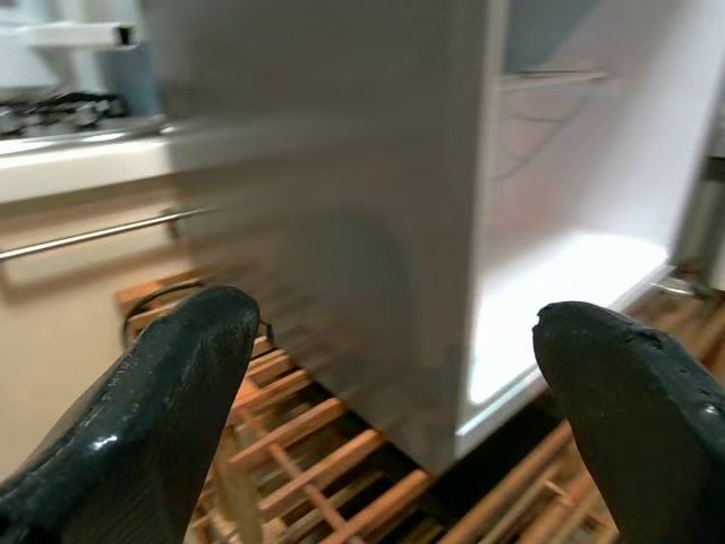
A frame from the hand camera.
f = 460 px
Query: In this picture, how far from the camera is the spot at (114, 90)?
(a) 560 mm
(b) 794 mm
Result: b
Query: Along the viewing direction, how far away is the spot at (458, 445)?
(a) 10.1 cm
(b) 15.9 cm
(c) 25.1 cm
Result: c
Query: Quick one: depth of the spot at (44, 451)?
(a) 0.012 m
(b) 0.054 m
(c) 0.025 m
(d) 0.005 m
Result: b
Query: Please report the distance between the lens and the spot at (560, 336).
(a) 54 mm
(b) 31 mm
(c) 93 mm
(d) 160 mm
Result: c
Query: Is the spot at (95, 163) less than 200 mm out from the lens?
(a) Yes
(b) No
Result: b
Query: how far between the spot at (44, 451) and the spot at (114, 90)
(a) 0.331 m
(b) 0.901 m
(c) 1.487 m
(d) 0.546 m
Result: b
